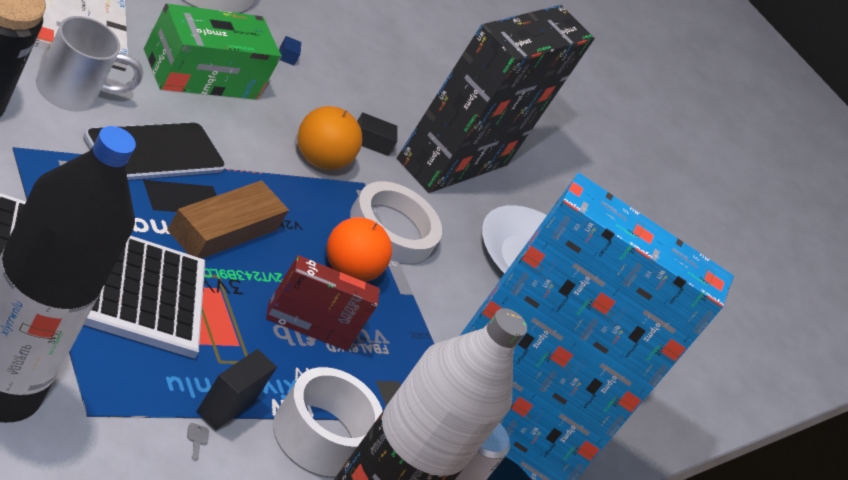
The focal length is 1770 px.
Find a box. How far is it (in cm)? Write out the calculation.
Pixel: (322, 303)
Edges: (279, 286), (366, 321)
Size in pixels = sqrt((366 - 279)**2 + (321 - 286)**2) = 94 px
Physical size ~ 9.7 cm
Distance = focal length * physical size / size in pixels = 1770 * 9.7 / 94 = 182.6 cm
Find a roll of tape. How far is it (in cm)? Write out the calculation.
Pixel: (313, 437)
Edges: (293, 460), (352, 377)
Size in pixels = sqrt((352 - 293)**2 + (460 - 377)**2) = 102 px
Physical size ~ 10.3 cm
Distance = focal length * physical size / size in pixels = 1770 * 10.3 / 102 = 178.7 cm
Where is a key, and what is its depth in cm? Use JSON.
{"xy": [197, 437], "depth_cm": 164.7}
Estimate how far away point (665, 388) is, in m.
2.043
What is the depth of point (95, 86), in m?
1.879
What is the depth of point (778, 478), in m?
2.971
